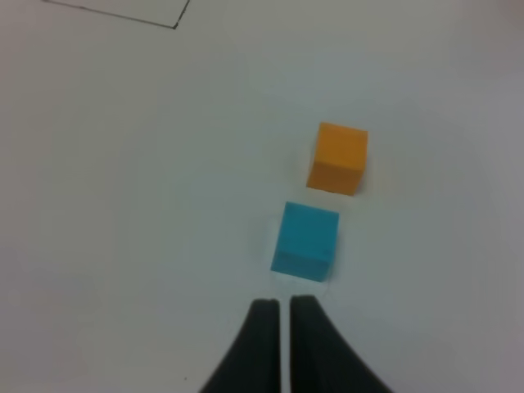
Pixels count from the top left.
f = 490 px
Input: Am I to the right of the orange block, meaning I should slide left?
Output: no
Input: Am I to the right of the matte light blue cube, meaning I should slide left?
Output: no
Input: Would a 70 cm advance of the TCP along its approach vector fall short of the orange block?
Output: no
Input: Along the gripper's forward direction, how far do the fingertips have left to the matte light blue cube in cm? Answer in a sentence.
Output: To be level with the matte light blue cube, the gripper must still advance 20.4 cm.
